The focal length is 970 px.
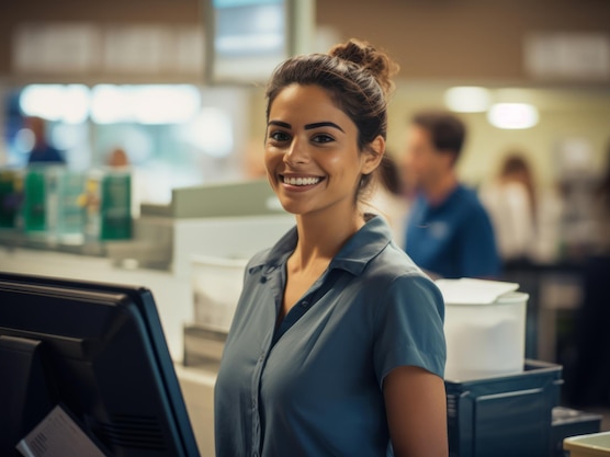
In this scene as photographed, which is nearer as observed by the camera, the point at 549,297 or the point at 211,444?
the point at 211,444

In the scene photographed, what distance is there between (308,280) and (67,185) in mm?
1801

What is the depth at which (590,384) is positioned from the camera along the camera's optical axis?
614 cm

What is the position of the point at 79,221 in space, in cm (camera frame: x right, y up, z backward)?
(-79, 2, -339)

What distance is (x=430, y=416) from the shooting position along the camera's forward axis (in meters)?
1.57

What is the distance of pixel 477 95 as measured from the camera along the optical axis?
7.96 metres

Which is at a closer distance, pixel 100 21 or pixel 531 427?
pixel 531 427

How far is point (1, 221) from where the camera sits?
3617mm

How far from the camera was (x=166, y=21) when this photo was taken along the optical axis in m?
7.44

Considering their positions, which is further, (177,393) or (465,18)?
(465,18)

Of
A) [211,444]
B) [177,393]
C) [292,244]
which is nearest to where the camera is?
[177,393]

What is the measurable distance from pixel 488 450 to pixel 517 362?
20cm

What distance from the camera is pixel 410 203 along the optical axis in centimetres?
749

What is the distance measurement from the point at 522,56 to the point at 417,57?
818 mm

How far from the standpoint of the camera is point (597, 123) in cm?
846

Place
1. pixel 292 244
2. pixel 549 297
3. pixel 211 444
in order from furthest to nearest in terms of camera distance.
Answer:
1. pixel 549 297
2. pixel 211 444
3. pixel 292 244

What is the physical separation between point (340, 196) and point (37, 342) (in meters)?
0.60

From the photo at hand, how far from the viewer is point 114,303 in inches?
54.4

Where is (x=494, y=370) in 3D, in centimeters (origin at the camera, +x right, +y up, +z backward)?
(39, -29, -197)

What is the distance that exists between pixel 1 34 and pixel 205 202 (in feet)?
17.5

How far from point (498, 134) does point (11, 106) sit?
4292mm

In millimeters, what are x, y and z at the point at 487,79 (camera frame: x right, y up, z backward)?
(1380, 1127, -7275)

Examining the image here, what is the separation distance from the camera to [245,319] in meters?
1.88
